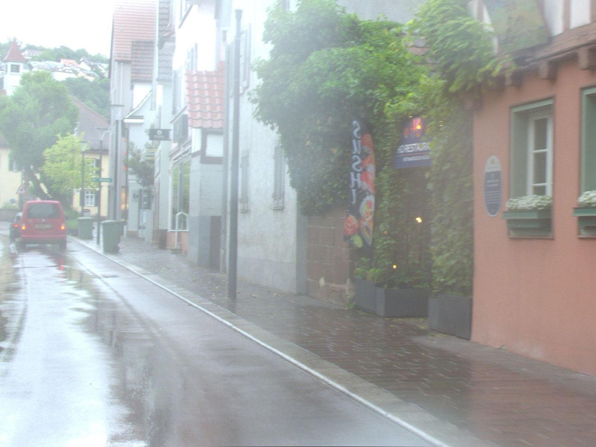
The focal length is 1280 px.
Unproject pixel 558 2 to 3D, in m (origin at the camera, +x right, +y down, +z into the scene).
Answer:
(2.39, -2.01, 11.67)

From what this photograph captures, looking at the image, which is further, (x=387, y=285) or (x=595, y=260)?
(x=387, y=285)

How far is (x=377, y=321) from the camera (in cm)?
1661

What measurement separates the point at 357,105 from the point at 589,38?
22.5ft

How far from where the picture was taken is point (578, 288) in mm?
11450

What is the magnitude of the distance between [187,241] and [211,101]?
23.6 ft

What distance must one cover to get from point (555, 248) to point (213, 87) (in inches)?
923

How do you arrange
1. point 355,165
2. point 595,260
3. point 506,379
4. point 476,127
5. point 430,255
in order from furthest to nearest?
1. point 355,165
2. point 430,255
3. point 476,127
4. point 506,379
5. point 595,260

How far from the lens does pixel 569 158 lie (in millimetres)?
11630

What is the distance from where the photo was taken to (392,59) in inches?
700

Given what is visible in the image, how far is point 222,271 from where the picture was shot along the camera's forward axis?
99.4 feet

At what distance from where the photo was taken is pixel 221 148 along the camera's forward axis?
108 ft

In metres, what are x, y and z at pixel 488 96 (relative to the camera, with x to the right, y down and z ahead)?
(2.05, -1.35, 13.64)

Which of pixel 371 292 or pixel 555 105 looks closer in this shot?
pixel 555 105

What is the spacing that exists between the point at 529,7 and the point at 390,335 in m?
4.69

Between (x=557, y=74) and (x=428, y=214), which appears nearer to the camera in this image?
(x=557, y=74)

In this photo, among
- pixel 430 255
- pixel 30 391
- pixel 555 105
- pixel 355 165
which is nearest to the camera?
pixel 30 391

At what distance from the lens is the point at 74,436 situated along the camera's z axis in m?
8.30

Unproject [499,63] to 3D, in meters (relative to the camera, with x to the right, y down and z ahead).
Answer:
(2.04, -1.61, 12.92)

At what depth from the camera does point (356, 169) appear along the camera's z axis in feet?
59.7

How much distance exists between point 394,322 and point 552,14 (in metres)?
6.08

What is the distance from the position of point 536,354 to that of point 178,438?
5167 millimetres

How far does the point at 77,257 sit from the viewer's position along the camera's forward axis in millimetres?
48315
